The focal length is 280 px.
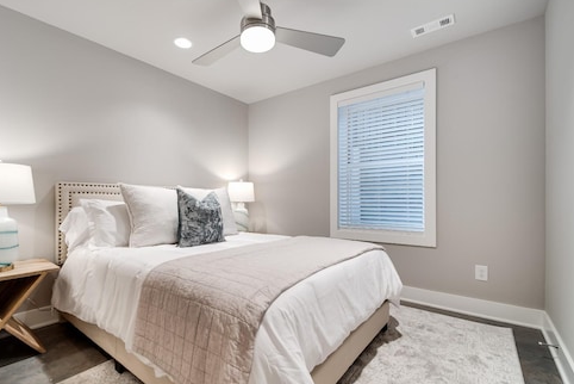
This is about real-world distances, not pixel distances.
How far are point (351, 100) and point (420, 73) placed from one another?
72 centimetres

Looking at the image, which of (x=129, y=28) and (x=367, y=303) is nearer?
(x=367, y=303)

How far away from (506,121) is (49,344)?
13.2 feet

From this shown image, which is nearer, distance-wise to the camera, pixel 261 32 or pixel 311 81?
pixel 261 32

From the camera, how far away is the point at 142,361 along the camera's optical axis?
1.37m

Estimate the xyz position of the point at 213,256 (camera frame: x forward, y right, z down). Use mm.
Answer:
(1641, -448, 391)

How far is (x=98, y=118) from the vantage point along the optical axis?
251 cm

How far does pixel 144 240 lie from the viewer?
2089mm

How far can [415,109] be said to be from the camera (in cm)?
307

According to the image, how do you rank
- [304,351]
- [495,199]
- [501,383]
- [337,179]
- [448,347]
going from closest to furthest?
1. [304,351]
2. [501,383]
3. [448,347]
4. [495,199]
5. [337,179]

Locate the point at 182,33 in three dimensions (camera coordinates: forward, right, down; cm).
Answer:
(246, -94, -139)

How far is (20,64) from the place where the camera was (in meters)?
2.06

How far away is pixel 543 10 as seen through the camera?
8.10ft

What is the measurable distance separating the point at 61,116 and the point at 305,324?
8.54 ft

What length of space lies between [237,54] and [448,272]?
9.71 feet

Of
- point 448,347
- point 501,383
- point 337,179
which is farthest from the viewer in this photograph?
point 337,179

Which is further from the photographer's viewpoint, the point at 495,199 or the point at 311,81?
the point at 311,81

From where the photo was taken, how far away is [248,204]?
419cm

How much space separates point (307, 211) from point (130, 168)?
2146mm

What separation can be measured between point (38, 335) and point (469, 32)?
437 cm

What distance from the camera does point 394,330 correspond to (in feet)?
7.52

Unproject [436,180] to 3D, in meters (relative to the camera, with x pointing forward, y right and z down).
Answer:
(2.92, 1.42, -0.10)

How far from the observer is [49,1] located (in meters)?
1.97
